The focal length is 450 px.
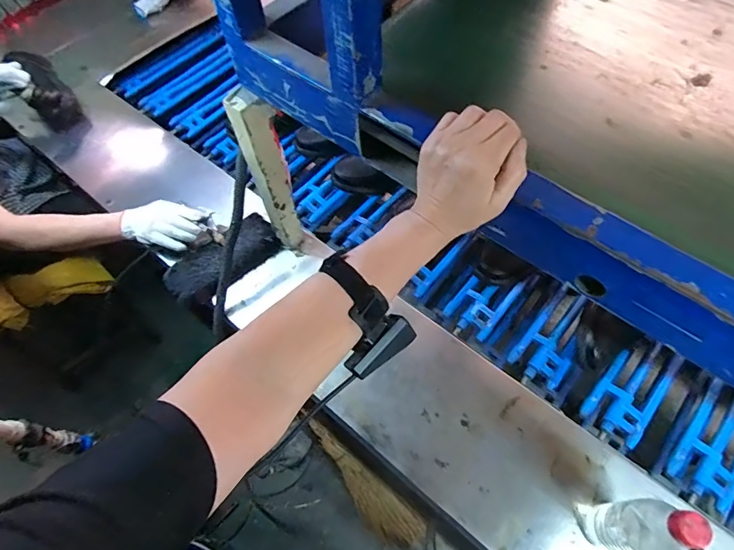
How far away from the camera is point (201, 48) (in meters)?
1.238

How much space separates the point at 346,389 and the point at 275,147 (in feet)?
1.325

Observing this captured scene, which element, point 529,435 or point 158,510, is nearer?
point 158,510

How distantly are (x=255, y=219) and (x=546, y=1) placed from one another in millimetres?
619

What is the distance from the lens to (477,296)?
84.7 centimetres

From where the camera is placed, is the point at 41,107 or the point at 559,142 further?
the point at 41,107

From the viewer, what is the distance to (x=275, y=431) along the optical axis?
0.340 m

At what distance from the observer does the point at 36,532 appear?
0.751ft

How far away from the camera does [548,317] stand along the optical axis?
803 mm

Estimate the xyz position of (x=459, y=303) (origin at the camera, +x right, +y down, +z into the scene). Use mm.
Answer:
(174, 53, 842)

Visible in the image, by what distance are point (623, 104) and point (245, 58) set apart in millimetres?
432

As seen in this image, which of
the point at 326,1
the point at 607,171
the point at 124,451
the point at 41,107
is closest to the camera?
the point at 124,451

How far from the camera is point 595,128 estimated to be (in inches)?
18.02

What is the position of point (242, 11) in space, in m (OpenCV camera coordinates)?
(-0.143, -0.302, 0.515)

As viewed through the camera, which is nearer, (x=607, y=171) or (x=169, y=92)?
(x=607, y=171)

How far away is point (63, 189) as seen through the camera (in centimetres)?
112.5

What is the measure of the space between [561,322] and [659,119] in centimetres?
43.3

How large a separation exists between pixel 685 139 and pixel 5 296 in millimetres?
1317

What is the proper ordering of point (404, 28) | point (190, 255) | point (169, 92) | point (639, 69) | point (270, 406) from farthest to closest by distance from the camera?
point (169, 92) > point (190, 255) > point (404, 28) > point (639, 69) > point (270, 406)

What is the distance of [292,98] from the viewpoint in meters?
0.546

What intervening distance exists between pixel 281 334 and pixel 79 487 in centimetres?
15.6

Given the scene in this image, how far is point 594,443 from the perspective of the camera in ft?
2.264

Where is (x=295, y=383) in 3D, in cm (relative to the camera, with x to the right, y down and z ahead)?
(-5.5, 8.4, 34.7)
